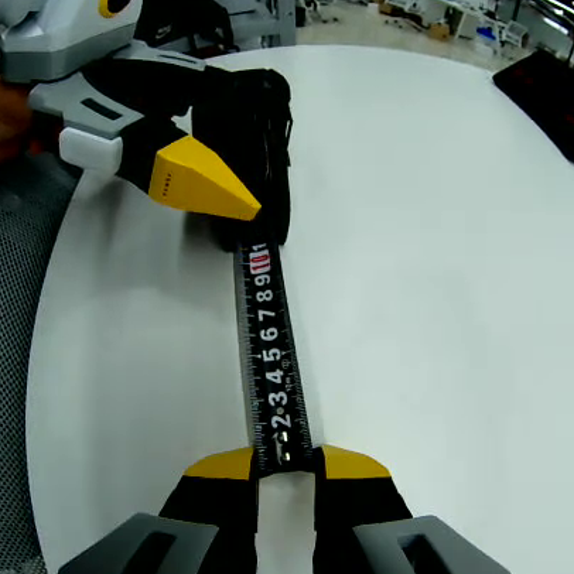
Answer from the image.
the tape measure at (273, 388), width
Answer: 2.3 centimetres.
